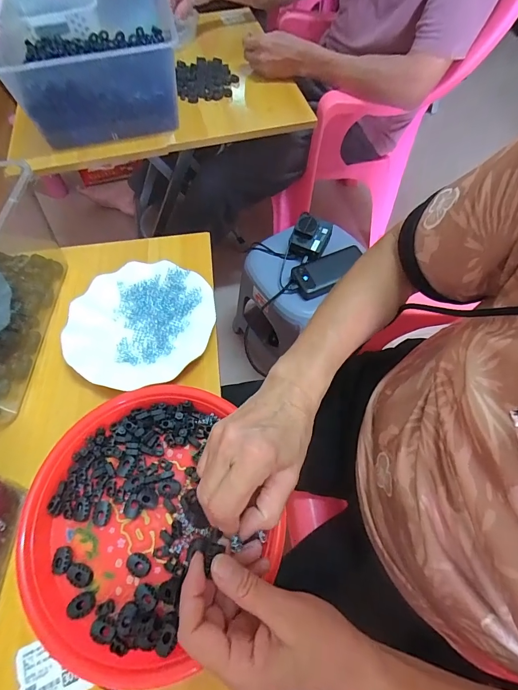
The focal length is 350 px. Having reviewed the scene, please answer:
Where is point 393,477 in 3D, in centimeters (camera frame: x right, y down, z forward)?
(12.5, 12.3, 33.3)

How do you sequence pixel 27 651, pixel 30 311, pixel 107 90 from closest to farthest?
pixel 27 651 → pixel 30 311 → pixel 107 90

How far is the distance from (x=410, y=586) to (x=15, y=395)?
0.471 m

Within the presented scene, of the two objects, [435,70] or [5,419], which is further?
[435,70]

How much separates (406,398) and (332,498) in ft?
0.776

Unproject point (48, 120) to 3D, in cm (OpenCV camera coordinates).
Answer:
(-36.8, -39.2, 59.2)

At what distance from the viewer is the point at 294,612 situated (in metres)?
0.228

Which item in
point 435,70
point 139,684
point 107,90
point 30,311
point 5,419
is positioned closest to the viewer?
point 139,684

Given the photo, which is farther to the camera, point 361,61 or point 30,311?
point 361,61

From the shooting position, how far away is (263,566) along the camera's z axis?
262 millimetres

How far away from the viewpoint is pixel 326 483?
50.9 cm

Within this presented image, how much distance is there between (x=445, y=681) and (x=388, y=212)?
1167 millimetres

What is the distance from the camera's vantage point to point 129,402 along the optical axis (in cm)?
38.0

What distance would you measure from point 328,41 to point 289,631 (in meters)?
1.112

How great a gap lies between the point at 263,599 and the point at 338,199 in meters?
1.415

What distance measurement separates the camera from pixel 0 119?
1.268 metres

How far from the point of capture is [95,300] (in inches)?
17.98

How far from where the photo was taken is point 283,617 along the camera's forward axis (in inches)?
8.90

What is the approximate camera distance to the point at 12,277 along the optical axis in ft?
1.546

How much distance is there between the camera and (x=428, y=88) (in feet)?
2.296

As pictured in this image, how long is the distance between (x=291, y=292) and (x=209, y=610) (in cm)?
57.0

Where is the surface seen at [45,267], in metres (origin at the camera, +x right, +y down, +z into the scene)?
(-0.307, -0.111, 0.489)
